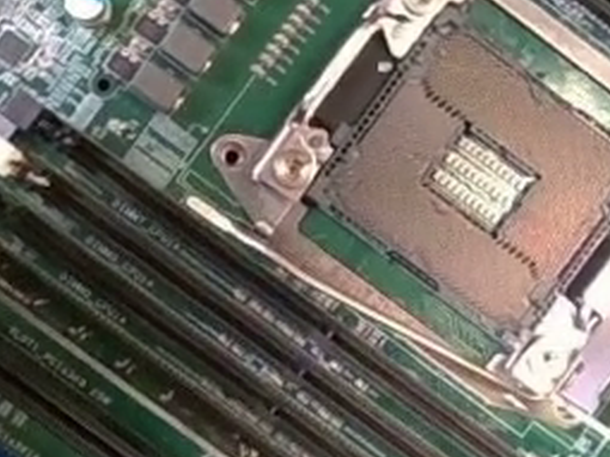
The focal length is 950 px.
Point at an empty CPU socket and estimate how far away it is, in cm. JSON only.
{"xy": [470, 178], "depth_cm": 20.8}
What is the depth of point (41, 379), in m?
0.207
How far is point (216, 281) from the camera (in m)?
0.209
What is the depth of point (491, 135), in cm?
20.7
